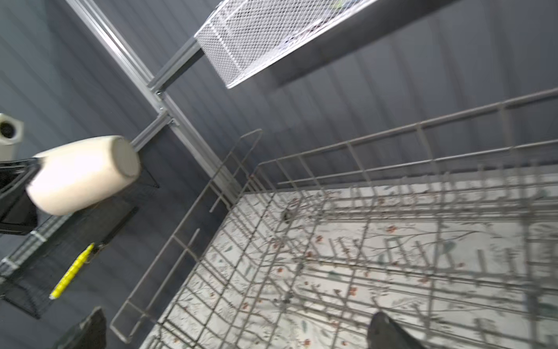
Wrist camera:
Operator: How big is the depth gap between the point at (296, 110) and the point at (463, 7)? (in cm) Digits only.
Robot: 24.0
Operator: How big is the depth gap between the point at (39, 12) and the point at (503, 24)? (in cm) Digits only.
Robot: 21.9
Operator: distance camera the point at (416, 305)
(in cm) Digits only.
Robot: 41.2
Operator: Depth to the point at (432, 344), please. (in cm) Digits only.
Robot: 37.0
Operator: Tell me the distance between the camera and the point at (445, 22). (in cm) Digits only.
Robot: 41.1
Operator: From the point at (416, 305), how far is the point at (463, 7)? (in cm) Digits only.
Robot: 38.3
